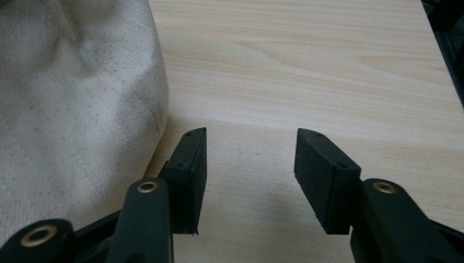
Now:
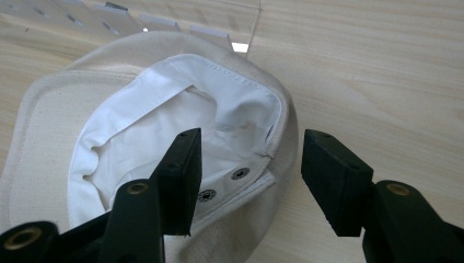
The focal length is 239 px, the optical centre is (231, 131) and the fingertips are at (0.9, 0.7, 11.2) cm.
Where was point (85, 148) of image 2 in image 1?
out of view
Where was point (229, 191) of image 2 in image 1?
out of view
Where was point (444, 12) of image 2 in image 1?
out of view
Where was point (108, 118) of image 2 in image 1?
out of view
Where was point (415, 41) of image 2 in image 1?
[302, 9]
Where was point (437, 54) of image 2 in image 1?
[325, 17]
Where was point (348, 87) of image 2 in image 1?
[246, 47]
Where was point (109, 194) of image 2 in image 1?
out of view
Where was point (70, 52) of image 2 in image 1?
out of view
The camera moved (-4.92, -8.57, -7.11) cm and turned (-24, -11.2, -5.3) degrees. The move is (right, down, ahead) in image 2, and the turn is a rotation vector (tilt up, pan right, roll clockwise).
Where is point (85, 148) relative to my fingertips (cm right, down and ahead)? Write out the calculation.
Match in image 1: out of view, so can't triangulate
Depth by eye: about 22.3 cm
Right of the camera = (x - centre x) * depth / focal length = (85 - 231) * 22.3 / 239 = -13.6 cm
Down from the camera = (y - centre y) * depth / focal length = (148 - 131) * 22.3 / 239 = 1.6 cm
From the fingertips = (right, down, depth) - fingertips = (-13.6, 1.6, 22.3) - (0.9, 0.7, 11.2) = (-14.5, 0.9, 11.1) cm
Would the fingertips close on that exact spot? no
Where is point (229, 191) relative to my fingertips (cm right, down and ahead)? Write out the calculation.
Match in image 1: out of view, so can't triangulate
Depth by eye: about 9.1 cm
Right of the camera = (x - centre x) * depth / focal length = (229 - 231) * 9.1 / 239 = -0.1 cm
Down from the camera = (y - centre y) * depth / focal length = (191 - 131) * 9.1 / 239 = 2.3 cm
From the fingertips = (right, down, depth) - fingertips = (-0.1, 2.3, 9.1) - (0.9, 0.7, 11.2) = (-1.0, 1.6, -2.1) cm
Would the fingertips close on that exact spot? maybe
